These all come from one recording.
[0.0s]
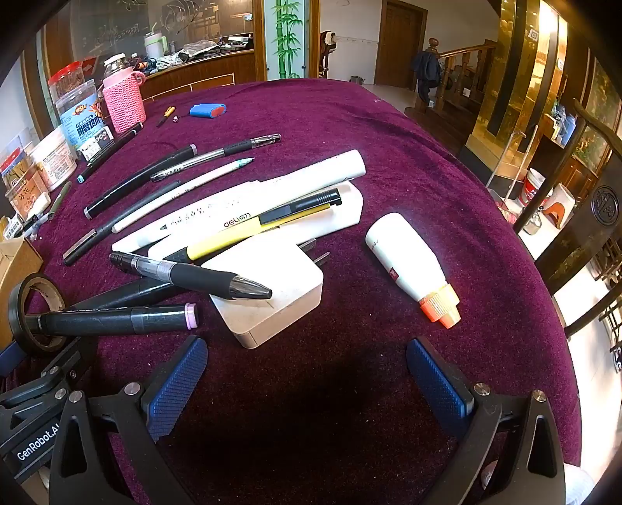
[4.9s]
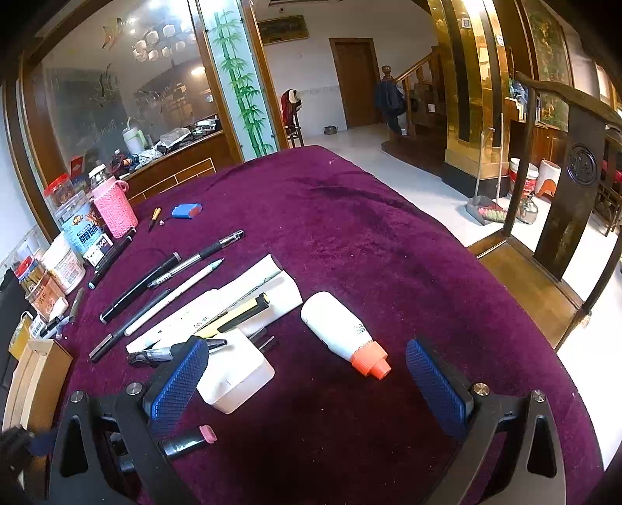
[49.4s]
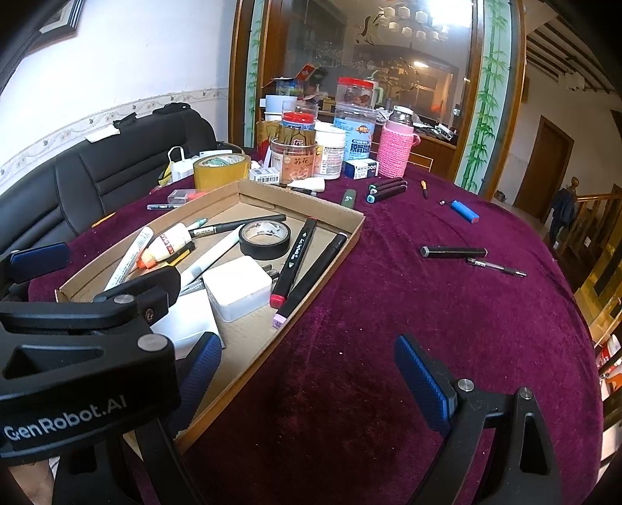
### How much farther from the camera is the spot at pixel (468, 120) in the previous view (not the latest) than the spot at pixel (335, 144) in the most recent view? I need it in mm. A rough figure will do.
839 millimeters.

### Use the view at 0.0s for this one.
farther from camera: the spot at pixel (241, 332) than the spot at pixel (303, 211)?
No.

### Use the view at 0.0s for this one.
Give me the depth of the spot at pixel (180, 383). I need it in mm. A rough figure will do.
Roughly 77 millimeters.

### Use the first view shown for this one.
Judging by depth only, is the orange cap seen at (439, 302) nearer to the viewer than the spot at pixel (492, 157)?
Yes.

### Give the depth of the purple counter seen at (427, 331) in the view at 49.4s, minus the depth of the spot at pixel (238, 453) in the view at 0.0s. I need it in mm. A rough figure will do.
125 millimeters.

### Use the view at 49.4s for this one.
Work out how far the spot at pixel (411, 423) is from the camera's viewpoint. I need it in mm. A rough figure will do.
Roughly 138 millimeters.

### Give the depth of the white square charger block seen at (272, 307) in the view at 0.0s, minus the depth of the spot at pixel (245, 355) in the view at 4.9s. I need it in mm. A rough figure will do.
-43 millimeters.

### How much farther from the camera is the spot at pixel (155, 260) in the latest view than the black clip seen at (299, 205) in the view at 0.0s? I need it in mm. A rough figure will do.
115 millimeters.

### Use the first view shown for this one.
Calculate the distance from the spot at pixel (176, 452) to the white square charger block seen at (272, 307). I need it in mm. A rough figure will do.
Roughly 91 millimeters.

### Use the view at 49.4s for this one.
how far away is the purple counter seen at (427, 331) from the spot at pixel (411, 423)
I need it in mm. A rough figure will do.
Roughly 97 millimeters.

